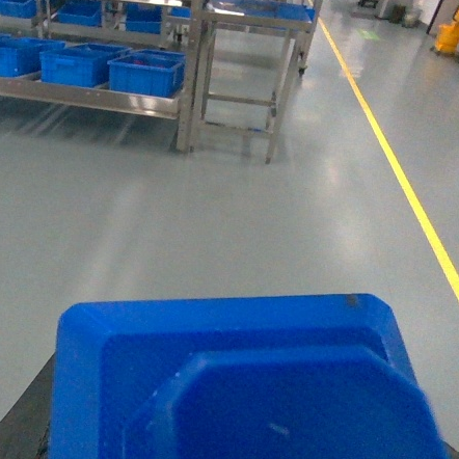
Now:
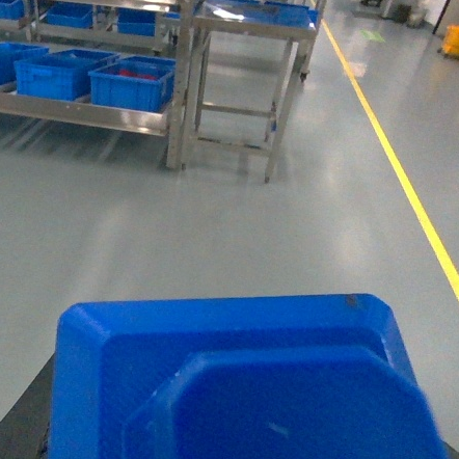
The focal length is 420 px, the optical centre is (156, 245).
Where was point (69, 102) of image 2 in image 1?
[89, 88]
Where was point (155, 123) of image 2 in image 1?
[167, 107]
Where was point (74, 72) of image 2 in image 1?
[94, 61]
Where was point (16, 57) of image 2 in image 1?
[38, 49]
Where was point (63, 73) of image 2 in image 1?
[84, 62]
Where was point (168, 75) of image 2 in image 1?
[178, 65]
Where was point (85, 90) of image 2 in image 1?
[104, 79]
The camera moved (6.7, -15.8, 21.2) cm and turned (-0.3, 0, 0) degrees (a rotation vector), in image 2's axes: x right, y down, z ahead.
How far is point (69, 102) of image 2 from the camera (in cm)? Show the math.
Match in image 1: (89, 88)
Lens distortion: small
With the camera's turn undone = (89, 88) rotated by (0.3, 0, 0) degrees = (89, 85)
Shift in x = 89 - 69 = 20 px
Pixels from centre = 89 - 156 = -67 px
Depth = (focal length · move right - pixels from centre · move ahead) / shift = (420 · 6.7 - (-67) · 21.2) / 20 = (2814 - (-1420.4)) / 20 = 4234.4 / 20 = 211.7 cm
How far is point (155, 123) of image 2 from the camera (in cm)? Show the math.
Match in image 1: (167, 107)
Lens distortion: small
With the camera's turn undone = (167, 107) rotated by (0.3, 0, 0) degrees = (167, 105)
Shift in y = 105 - 123 = -18 px
Pixels from centre = 105 - 245 = -140 px
Depth = (focal length · move down - pixels from centre · move ahead) / shift = (420 · (-15.8) - (-140) · 21.2) / (-18) = (-6636 - (-2968)) / (-18) = -3668 / (-18) = 203.8 cm
